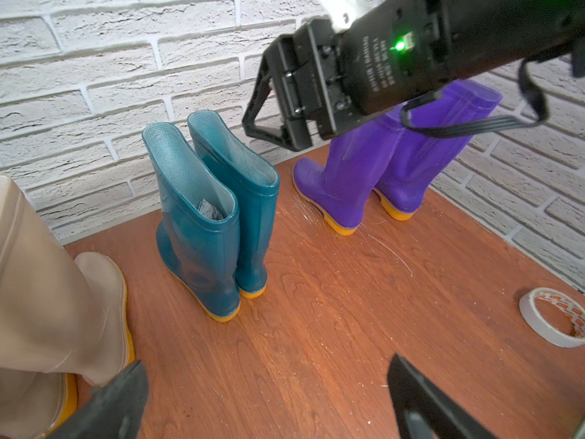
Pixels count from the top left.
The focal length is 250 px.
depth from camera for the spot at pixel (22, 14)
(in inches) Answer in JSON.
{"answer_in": 11.9}
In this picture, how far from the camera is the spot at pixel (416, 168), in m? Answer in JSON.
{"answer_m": 0.521}
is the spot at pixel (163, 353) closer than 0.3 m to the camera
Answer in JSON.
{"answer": false}
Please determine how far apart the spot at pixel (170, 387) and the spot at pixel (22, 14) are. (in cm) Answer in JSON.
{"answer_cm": 52.5}
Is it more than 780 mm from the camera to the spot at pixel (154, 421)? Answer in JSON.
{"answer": false}
